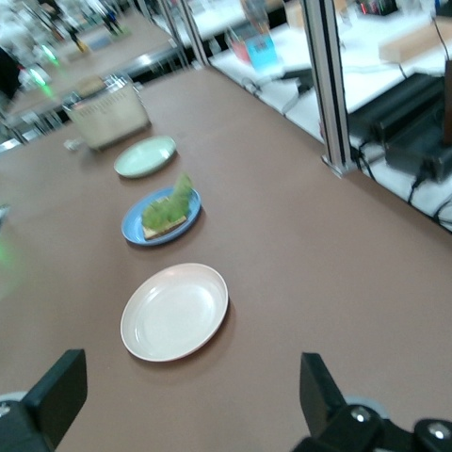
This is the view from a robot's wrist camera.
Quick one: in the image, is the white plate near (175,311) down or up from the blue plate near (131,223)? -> down
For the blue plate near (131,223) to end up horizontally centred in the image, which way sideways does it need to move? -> right
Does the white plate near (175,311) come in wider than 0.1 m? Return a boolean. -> true
